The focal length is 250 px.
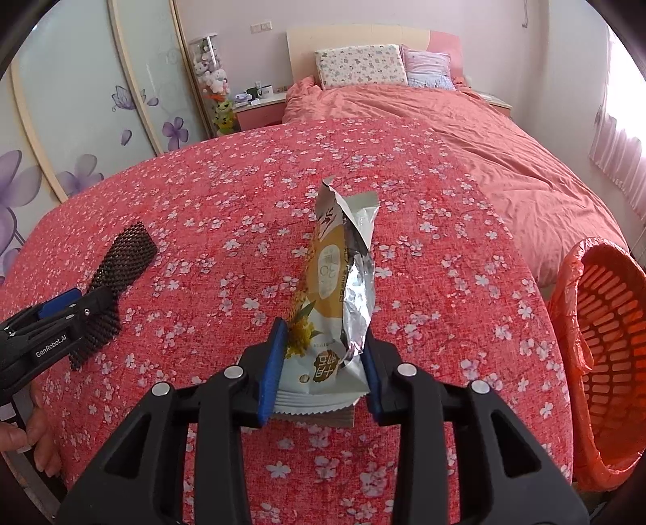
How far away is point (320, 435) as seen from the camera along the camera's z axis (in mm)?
94

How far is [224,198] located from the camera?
221mm

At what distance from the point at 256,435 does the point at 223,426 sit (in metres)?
0.058

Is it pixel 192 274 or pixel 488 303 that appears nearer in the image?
pixel 488 303

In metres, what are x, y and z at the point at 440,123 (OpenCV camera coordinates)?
(0.557, -0.663, 0.951)

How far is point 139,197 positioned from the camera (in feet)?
0.870

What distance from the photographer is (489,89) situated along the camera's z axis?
1.562m

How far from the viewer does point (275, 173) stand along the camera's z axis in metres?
0.239

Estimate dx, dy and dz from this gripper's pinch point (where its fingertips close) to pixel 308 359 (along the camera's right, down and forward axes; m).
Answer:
(-0.007, 0.002, -0.034)

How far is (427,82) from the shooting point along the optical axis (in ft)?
4.562

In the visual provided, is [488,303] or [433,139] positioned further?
[433,139]

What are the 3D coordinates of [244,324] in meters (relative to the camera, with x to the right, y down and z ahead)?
(-0.045, 0.035, 0.136)

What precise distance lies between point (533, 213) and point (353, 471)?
73.4 cm

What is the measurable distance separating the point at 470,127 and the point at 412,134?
1.014m

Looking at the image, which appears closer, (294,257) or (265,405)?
(265,405)

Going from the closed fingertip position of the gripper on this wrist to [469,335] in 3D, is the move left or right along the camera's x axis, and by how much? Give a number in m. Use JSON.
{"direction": "right", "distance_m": 0.079}

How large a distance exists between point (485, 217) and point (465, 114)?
4.512ft

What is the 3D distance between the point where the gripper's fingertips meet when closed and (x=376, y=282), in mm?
43

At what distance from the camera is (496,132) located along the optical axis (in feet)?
2.945

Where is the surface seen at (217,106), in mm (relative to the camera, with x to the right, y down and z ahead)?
(-861, -1291, 1619)

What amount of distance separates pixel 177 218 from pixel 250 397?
20.7cm

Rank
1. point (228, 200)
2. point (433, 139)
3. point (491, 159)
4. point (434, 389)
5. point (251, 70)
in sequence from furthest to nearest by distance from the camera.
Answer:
point (251, 70)
point (491, 159)
point (433, 139)
point (228, 200)
point (434, 389)

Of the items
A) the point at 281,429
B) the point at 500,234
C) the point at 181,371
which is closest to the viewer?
the point at 281,429

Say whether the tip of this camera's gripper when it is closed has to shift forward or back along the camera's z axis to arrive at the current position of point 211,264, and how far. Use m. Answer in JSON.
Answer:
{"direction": "forward", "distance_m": 0.039}

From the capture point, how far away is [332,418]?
0.089 meters

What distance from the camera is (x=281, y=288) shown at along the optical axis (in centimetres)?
14.9

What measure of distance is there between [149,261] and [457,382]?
0.787 feet
